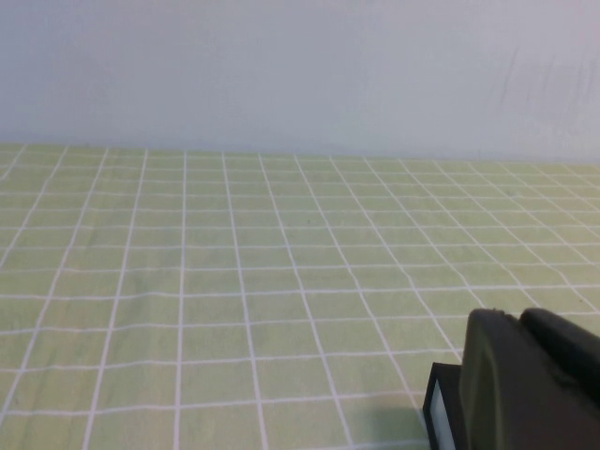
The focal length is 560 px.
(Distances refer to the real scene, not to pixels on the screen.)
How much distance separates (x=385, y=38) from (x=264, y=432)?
0.546m

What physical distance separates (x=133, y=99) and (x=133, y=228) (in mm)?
231

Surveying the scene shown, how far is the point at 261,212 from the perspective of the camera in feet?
2.020

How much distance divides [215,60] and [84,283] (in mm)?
356

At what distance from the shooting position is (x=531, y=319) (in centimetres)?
10.6

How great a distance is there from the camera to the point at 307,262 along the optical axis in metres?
0.526

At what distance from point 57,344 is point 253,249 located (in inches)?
7.81

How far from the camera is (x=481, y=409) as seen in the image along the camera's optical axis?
10.0 centimetres

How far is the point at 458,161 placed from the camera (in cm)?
82.3

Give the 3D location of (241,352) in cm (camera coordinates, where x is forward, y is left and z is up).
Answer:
(40.5, 4.0, -8.6)

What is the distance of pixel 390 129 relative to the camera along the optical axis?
0.794 m

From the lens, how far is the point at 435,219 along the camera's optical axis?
63.3 centimetres

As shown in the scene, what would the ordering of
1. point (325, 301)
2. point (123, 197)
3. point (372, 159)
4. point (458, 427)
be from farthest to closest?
1. point (372, 159)
2. point (123, 197)
3. point (325, 301)
4. point (458, 427)

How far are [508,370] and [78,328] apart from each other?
0.384 m

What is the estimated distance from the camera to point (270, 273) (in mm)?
504

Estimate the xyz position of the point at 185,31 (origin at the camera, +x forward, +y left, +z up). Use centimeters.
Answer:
(68.1, 13.3, 24.1)

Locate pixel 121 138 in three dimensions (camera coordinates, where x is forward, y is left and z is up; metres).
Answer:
(0.742, 0.229, 0.123)

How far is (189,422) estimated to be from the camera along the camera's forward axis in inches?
13.59

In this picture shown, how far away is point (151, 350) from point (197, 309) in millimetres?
56

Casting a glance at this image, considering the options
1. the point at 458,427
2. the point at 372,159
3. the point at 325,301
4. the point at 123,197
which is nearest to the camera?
the point at 458,427

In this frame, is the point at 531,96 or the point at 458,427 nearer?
the point at 458,427

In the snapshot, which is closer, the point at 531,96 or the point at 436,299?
the point at 436,299

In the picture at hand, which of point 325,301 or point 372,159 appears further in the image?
point 372,159
